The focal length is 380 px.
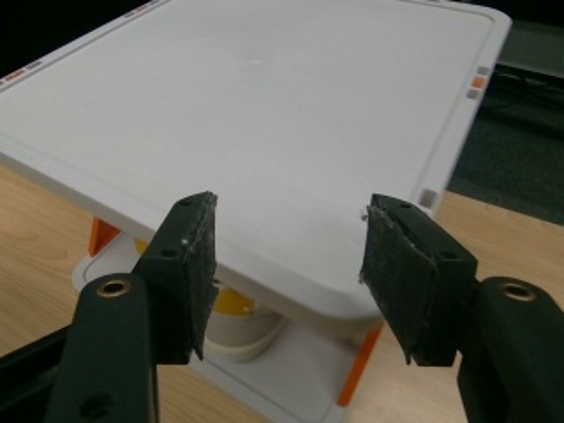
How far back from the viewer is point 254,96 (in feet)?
0.730

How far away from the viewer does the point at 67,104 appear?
212 mm

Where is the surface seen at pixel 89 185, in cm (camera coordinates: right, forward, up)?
(-8.6, 16.5, 1.1)

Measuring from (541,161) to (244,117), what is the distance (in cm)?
141.8

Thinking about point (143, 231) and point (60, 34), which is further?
point (60, 34)

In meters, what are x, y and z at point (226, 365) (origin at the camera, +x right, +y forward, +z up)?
(-0.039, 0.265, -0.108)

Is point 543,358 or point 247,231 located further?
point 247,231

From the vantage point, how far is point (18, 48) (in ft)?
3.168

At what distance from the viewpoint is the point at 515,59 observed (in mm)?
1550

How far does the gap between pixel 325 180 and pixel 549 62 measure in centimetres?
175.6

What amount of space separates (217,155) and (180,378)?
0.562ft

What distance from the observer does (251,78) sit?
0.775 feet

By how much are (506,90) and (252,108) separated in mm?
1736

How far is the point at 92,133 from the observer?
196 millimetres

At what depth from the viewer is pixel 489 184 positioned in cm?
124.4

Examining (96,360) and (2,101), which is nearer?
(96,360)

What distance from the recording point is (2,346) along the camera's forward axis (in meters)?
0.281

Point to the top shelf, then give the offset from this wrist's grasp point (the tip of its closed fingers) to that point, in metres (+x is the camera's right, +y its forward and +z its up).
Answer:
(240, 113), offset (-0.025, 0.098, 0.061)
